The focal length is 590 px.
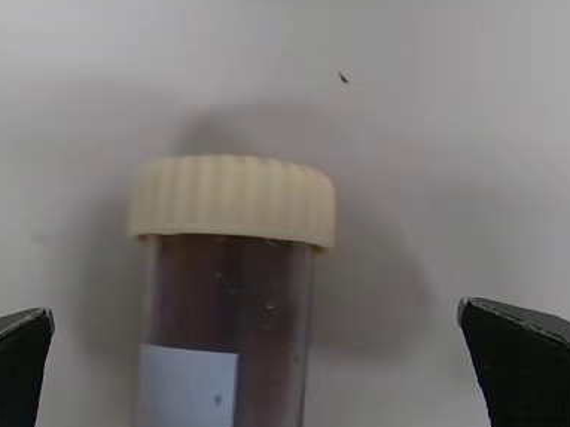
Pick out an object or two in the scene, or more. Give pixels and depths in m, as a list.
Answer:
- cream cap (232, 200): 0.090 m

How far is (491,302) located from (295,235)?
1.30 inches

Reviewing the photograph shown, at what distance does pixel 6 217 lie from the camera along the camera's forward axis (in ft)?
0.36

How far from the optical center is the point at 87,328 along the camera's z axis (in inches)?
4.07

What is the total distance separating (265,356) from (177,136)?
46 mm

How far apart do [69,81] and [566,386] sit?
9.6 cm

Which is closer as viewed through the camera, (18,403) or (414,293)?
(18,403)

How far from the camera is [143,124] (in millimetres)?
112

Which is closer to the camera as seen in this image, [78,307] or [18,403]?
[18,403]

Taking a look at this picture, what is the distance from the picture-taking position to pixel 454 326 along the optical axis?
108mm

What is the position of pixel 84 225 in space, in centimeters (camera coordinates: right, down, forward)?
(-3.8, 0.2, 10.9)

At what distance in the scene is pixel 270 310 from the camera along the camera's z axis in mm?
90

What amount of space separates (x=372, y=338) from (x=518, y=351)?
26 mm

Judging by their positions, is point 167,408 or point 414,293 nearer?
point 167,408

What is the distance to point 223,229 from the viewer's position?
8.9 cm

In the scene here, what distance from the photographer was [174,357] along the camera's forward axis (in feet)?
0.29

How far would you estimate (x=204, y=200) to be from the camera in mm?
90

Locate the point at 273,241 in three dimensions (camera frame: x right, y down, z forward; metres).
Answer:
(-0.002, 0.004, 0.092)
